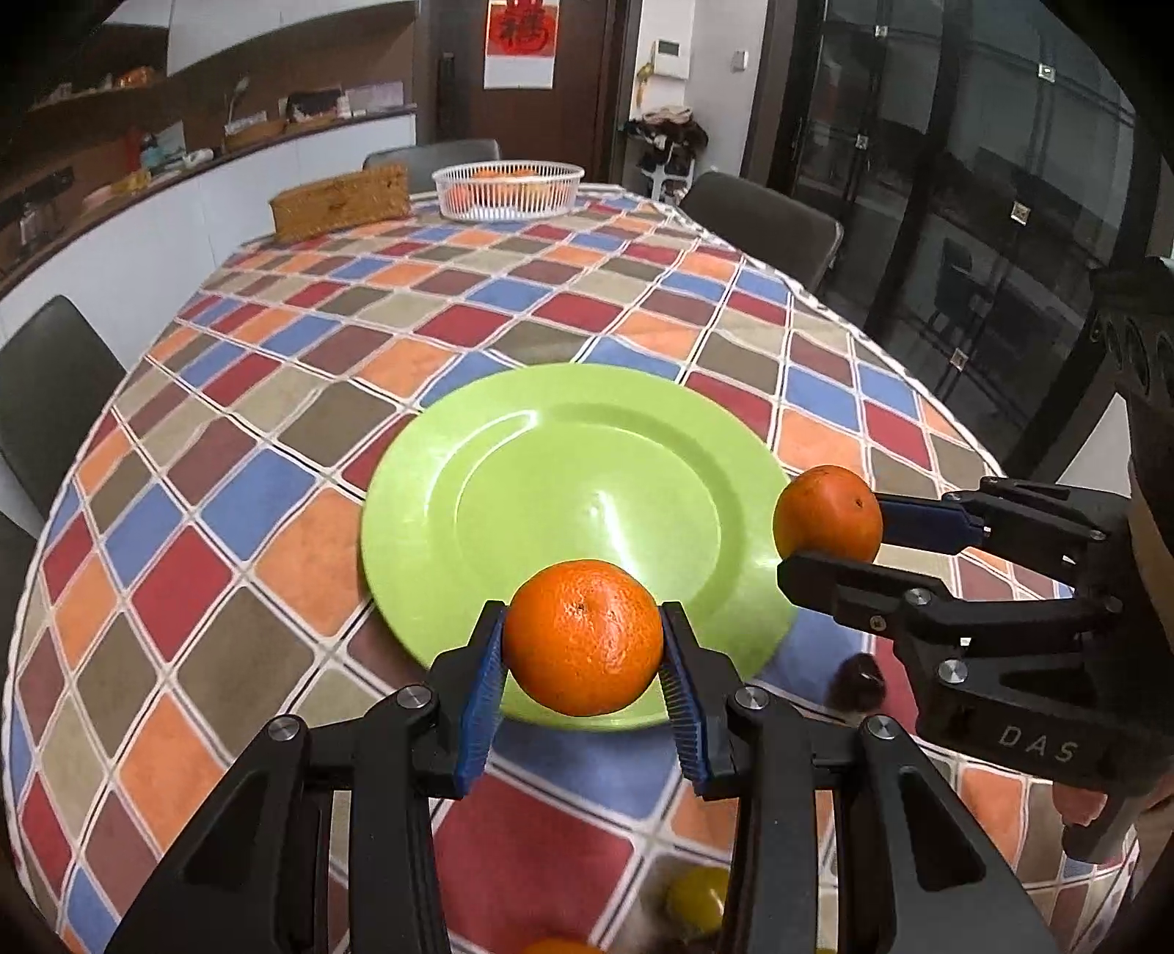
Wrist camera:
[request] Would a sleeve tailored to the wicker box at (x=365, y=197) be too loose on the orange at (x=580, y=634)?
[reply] yes
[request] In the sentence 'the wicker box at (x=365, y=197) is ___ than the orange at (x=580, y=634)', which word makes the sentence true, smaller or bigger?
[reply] bigger
